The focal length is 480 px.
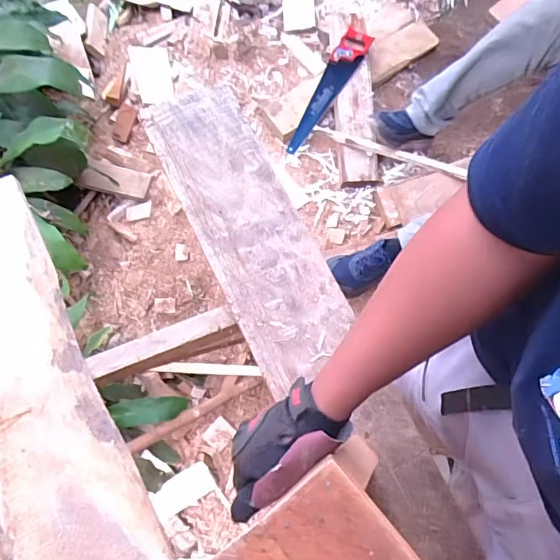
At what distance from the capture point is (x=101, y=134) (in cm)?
169.7

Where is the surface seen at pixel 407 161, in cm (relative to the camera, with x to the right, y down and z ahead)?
(36.8, -34.2, 137.9)

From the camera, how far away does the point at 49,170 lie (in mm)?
1225

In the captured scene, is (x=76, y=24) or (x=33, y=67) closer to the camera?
(x=33, y=67)

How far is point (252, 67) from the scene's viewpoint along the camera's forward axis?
5.584ft

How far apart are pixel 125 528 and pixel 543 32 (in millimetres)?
1222

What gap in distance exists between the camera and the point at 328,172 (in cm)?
148.5

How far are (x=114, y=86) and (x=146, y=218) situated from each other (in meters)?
0.608

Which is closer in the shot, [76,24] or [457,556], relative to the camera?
[457,556]

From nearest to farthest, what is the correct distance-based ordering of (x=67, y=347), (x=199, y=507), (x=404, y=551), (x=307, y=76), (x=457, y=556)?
(x=404, y=551) < (x=457, y=556) < (x=67, y=347) < (x=199, y=507) < (x=307, y=76)

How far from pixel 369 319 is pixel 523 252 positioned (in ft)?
0.446

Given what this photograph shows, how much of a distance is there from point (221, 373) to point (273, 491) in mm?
884

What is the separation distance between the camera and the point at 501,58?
1108 mm

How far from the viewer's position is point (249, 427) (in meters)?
0.496

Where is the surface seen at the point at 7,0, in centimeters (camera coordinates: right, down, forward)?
(-88.9, -91.1, 156.1)

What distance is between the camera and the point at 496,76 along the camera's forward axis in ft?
3.750

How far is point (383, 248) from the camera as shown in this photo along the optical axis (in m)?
1.195

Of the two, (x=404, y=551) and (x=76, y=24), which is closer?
(x=404, y=551)

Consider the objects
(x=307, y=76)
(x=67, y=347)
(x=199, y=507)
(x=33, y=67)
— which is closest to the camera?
(x=67, y=347)

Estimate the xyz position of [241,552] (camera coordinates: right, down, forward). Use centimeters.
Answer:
(-3.7, 26.0, 45.9)

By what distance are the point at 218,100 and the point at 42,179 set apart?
66.1 cm

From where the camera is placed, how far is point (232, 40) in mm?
1765

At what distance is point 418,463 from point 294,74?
142.6cm
